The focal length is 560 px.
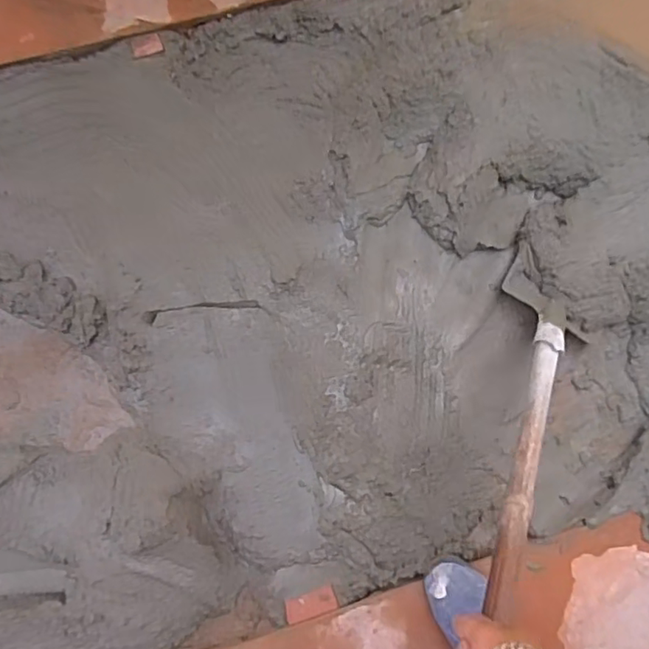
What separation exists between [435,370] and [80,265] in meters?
0.631

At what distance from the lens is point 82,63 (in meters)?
1.013

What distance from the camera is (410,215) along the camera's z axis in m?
0.998

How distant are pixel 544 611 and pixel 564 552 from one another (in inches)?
3.76

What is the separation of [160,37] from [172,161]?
0.787ft

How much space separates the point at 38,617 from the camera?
843 mm

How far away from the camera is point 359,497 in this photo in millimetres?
900

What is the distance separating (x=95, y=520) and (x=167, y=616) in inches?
7.29

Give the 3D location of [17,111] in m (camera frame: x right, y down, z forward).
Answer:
(-0.554, -0.384, 1.005)

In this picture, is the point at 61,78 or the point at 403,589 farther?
the point at 61,78

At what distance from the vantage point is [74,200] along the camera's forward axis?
97.9 centimetres

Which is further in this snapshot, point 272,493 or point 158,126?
point 158,126

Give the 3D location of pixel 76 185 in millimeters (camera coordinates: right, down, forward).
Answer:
(-438, -246, 984)

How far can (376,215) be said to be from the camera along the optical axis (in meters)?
0.987

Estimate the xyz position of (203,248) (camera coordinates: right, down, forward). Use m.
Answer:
(-0.208, -0.130, 0.960)

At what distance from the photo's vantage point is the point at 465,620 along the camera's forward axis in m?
0.519

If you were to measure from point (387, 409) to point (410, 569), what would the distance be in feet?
0.834

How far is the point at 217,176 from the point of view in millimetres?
989

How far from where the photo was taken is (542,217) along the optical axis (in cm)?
98.4

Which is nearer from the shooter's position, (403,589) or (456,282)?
(403,589)

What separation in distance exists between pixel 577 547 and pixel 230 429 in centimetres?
59.1
